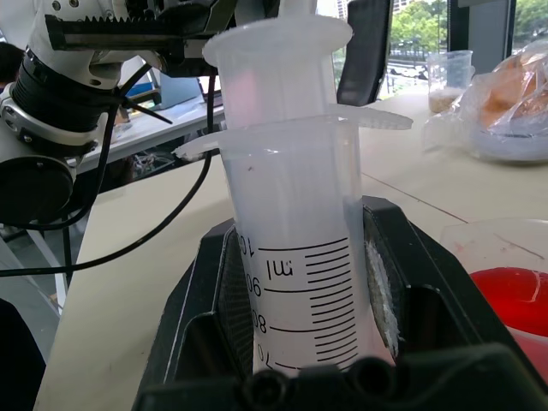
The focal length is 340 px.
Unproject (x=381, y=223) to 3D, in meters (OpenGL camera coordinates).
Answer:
(0.025, -0.004, -0.076)

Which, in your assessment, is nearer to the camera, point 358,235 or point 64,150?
point 358,235

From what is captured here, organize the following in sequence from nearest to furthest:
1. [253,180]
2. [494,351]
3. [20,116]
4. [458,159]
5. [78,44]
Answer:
[494,351]
[253,180]
[78,44]
[20,116]
[458,159]

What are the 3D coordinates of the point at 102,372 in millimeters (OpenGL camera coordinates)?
(-123, -123, -245)

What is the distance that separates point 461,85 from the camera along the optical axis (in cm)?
57.1

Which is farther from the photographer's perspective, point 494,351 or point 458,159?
point 458,159

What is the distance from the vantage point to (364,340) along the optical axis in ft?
0.285

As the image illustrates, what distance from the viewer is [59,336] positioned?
0.921ft

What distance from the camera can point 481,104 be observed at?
1.453 feet

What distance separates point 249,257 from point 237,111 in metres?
0.034

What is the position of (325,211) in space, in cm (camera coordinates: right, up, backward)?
(1.2, -0.1, -7.5)

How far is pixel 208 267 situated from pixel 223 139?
2.8cm

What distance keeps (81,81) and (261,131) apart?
0.656ft

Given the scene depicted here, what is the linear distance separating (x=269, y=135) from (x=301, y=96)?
1.2cm

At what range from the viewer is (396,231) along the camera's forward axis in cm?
7.2

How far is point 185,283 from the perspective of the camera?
6.9 cm

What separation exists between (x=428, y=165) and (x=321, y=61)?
432mm

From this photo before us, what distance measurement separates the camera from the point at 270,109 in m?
0.076

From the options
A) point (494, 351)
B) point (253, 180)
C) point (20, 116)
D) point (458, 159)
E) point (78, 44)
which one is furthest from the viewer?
point (458, 159)

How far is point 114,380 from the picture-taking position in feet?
0.780

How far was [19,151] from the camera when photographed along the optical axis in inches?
9.28

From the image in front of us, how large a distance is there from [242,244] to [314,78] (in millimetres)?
42
